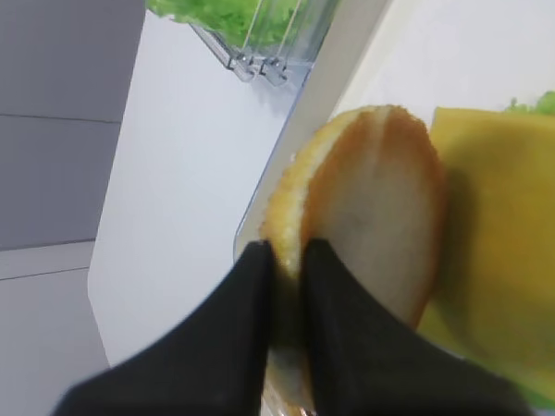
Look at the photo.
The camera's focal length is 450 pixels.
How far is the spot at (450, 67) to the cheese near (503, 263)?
approx. 11.1 cm

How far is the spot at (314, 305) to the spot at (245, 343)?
approx. 2.5 cm

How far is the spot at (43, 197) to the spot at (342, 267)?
approx. 104.4 cm

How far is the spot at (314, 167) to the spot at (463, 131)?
approx. 7.5 cm

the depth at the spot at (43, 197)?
approx. 100.2 cm

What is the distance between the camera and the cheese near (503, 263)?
approx. 15.7 cm

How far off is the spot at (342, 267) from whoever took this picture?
approx. 10.1 cm

